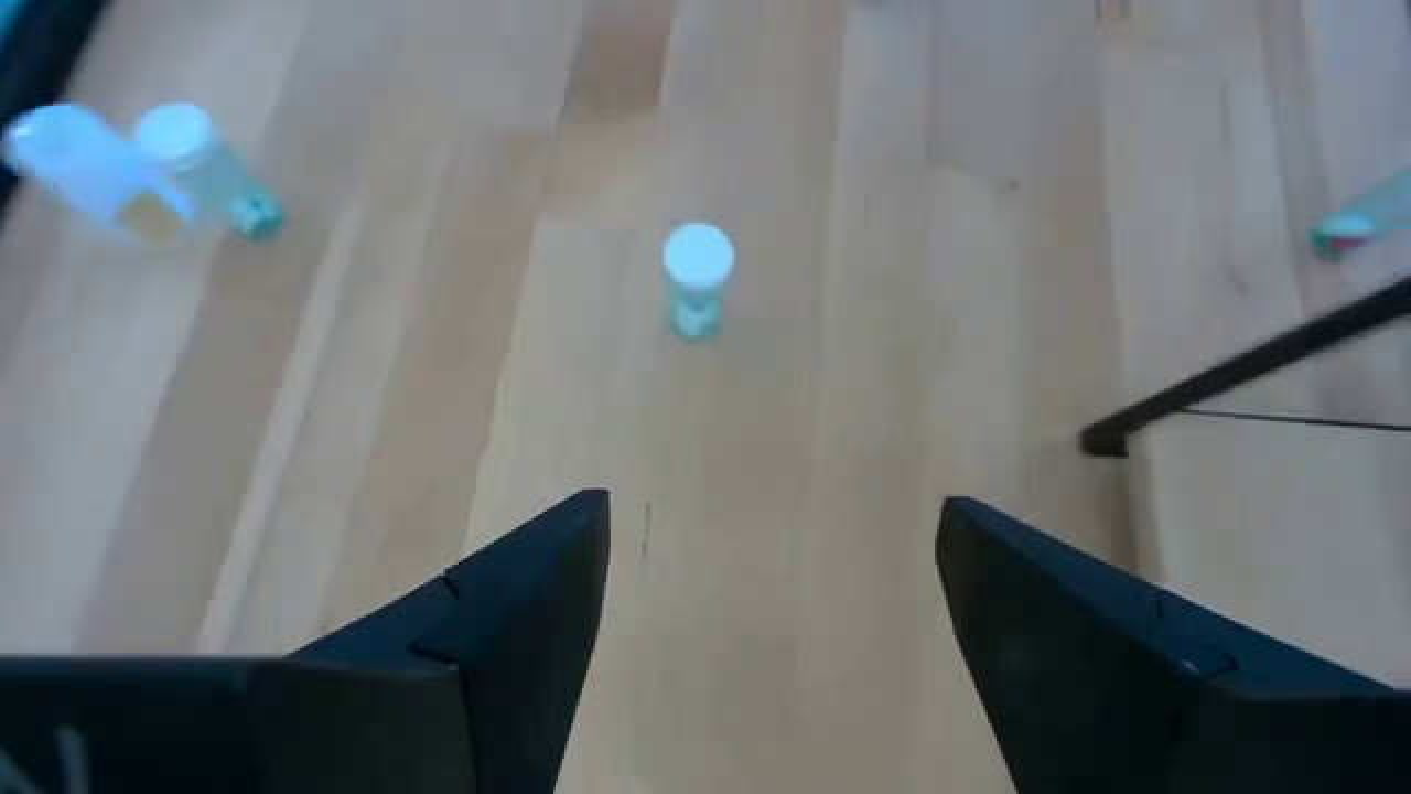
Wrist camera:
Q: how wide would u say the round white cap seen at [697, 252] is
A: About 0.026 m.
